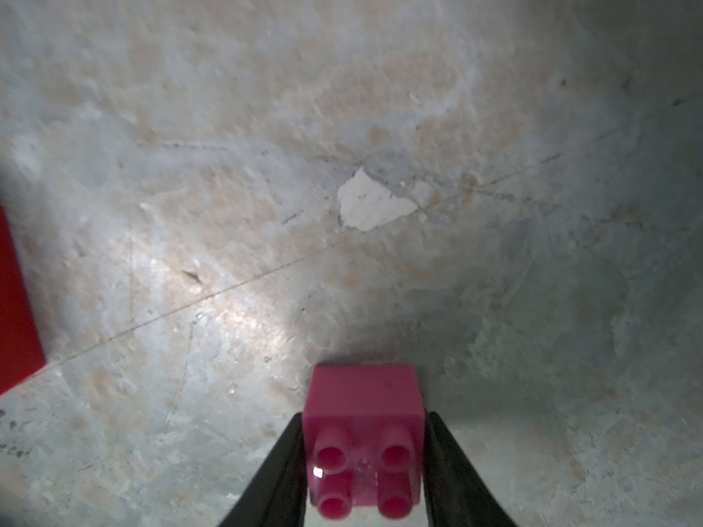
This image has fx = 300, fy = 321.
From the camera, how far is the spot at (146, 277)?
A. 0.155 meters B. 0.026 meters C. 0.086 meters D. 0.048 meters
C
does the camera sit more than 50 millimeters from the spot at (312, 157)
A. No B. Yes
B
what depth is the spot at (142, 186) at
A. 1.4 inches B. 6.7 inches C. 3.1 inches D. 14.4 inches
C
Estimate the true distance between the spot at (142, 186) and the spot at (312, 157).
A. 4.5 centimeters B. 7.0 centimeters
A
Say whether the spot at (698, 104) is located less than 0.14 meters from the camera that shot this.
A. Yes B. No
A
